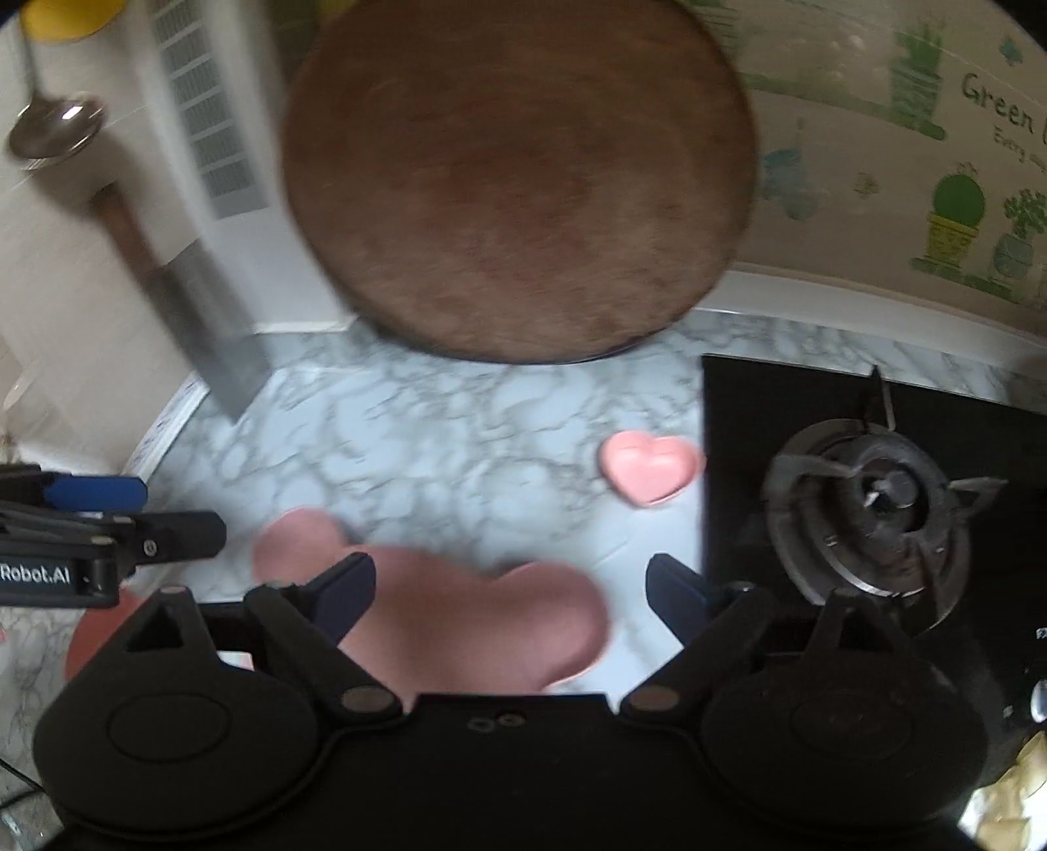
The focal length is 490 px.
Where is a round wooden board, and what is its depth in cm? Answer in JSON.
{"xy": [517, 181], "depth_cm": 32.4}
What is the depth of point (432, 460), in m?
0.419
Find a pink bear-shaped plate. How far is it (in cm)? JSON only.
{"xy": [489, 645], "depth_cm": 26.5}
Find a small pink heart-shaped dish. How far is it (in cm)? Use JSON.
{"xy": [648, 468], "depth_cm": 38.0}
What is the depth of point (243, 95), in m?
0.286
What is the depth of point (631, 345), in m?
0.445
